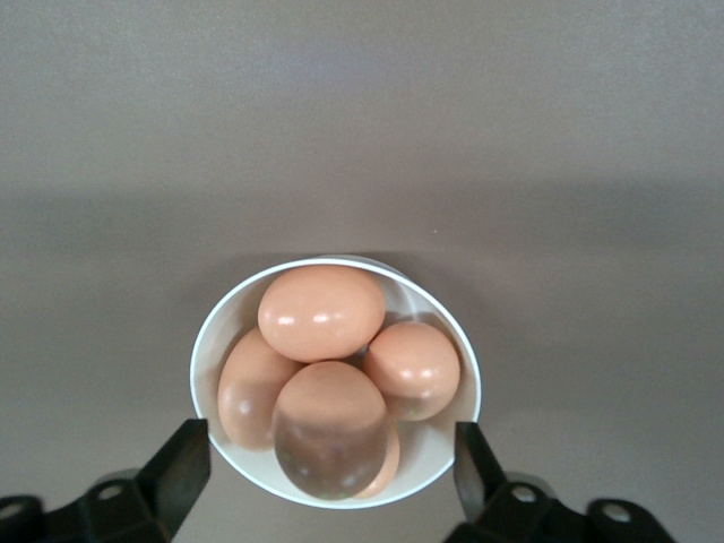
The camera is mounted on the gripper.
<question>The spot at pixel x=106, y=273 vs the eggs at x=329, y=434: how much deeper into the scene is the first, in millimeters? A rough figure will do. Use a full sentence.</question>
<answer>From the viewpoint, the spot at pixel x=106, y=273 is farther than the eggs at x=329, y=434 by approximately 68 mm.</answer>
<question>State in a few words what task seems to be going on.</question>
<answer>Possibly gripping a bowl of eggs</answer>
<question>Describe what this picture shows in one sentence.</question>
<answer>A white bowl holding several brown eggs sits on a plain grey surface, with two dark gripper fingers reaching in at the bottom of the view.</answer>
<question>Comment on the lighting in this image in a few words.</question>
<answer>Dim and uneven, with soft shadows</answer>
